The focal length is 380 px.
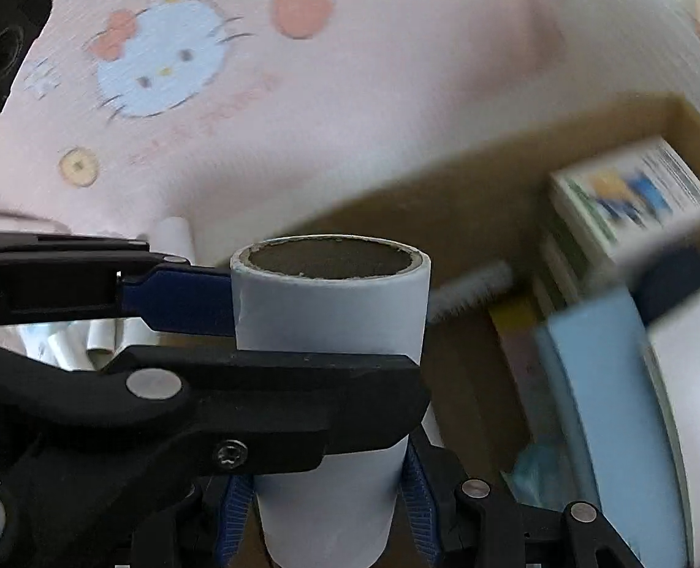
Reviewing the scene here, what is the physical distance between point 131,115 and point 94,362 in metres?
0.296

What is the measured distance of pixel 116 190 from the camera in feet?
1.136

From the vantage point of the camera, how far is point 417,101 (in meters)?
0.290

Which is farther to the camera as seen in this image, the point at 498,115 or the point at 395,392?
the point at 498,115

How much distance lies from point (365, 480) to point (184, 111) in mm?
330

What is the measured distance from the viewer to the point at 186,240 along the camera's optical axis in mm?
400

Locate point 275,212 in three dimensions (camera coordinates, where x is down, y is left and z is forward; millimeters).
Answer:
(-76, 77, 383)

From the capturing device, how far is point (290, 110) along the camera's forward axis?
30.4cm

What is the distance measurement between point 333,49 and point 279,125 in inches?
3.52

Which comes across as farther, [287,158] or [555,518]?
[287,158]

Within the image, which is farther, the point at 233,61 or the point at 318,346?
the point at 233,61

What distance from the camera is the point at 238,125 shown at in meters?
0.313

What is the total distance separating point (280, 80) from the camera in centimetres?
28.0

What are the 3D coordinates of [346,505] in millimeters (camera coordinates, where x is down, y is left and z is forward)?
(57, 0, 86)

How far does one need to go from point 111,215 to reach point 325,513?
418mm

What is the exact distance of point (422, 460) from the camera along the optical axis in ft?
0.281

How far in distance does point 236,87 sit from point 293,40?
2.58 inches

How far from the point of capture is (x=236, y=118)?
1.007 feet

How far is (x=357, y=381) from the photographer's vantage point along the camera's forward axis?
0.065 metres

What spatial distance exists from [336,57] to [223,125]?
0.121m

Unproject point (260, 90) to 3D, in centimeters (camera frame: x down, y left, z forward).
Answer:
(-16.8, 7.3, 28.7)
